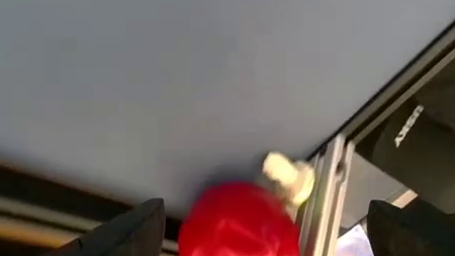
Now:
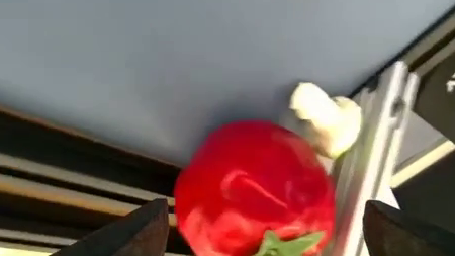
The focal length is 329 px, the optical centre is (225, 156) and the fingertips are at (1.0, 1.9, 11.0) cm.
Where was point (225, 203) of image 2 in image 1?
[219, 242]
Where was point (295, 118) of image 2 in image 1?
[267, 179]
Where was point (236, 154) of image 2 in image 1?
[225, 206]
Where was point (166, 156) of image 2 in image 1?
[170, 211]
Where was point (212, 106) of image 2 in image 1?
[206, 172]
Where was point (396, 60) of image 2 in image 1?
[340, 131]
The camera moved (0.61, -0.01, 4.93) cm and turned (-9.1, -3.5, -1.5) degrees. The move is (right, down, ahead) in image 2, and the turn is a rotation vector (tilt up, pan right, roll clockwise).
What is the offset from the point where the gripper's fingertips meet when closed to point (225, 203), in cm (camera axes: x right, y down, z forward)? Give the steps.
In image 1: (219, 242)
Lens distortion: small
With the camera's turn undone = (219, 242) rotated by (9.1, 3.5, 1.5) degrees = (238, 188)
Parallax in y = 188 - 203 = -15 px
Pixels from centre = 188 - 156 = 32 px
Depth = (focal length · move down - pixels from centre · move ahead) / parallax = (329 · (-0.01) - 32 · 4.93) / (-15) = (-3.29 - 157.76) / (-15) = -161.05 / (-15) = 10.7 cm
Right of the camera = (x - centre x) · depth / focal length = (225 - 225) · 10.7 / 329 = 0.0 cm
Down from the camera = (y - centre y) · depth / focal length = (203 - 156) · 10.7 / 329 = 1.5 cm
From the fingertips = (right, down, depth) - fingertips = (0.0, 1.5, 10.7) - (1.0, 1.9, 11.0) = (-1.0, -0.4, -0.3) cm
Between the fingers? yes
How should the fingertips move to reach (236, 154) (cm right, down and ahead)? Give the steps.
In image 1: (225, 206)
Lens distortion: small
With the camera's turn undone = (225, 206) rotated by (9.1, 3.5, 1.5) degrees = (244, 154)
Parallax in x = 244 - 236 = 8 px, too small to triangulate
Estimated depth ≈ 11.9 cm
Right of the camera = (x - centre x) · depth / focal length = (236 - 225) · 11.9 / 329 = 0.4 cm
Down from the camera = (y - centre y) · depth / focal length = (154 - 156) · 11.9 / 329 = -0.1 cm
From the fingertips = (right, down, depth) - fingertips = (0.4, -0.1, 11.9) - (1.0, 1.9, 11.0) = (-0.6, -2.0, 0.9) cm
Between the fingers? no
